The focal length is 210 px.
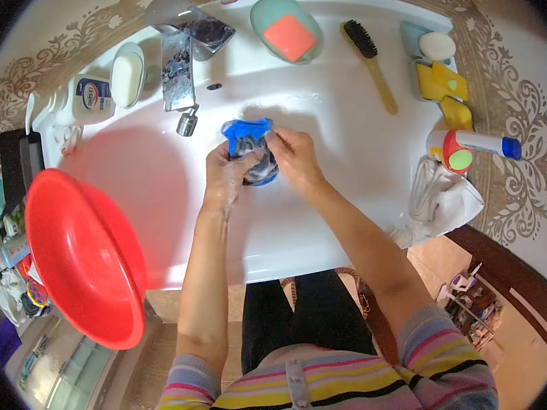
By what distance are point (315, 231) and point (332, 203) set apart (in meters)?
0.120

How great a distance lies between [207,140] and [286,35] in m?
0.296

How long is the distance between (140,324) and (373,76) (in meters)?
0.577

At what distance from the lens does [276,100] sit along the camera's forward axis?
418 millimetres

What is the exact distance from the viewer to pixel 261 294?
2.222ft

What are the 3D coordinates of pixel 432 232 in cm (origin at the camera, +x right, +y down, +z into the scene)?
(30.9, 5.3, 32.2)

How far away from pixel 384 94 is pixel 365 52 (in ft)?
0.279

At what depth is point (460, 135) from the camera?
0.237 m

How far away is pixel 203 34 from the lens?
0.134 m

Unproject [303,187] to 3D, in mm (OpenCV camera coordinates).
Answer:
(44, -26, 312)

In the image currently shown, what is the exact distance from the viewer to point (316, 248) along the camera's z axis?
395mm

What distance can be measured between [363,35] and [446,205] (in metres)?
0.314

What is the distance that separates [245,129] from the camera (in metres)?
0.326

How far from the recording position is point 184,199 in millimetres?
487

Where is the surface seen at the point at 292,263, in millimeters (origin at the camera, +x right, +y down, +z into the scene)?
(36, 111, 385)

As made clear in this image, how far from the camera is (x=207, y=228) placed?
288mm

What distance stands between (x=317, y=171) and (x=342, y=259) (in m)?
0.183

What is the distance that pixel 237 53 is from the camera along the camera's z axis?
0.269 meters
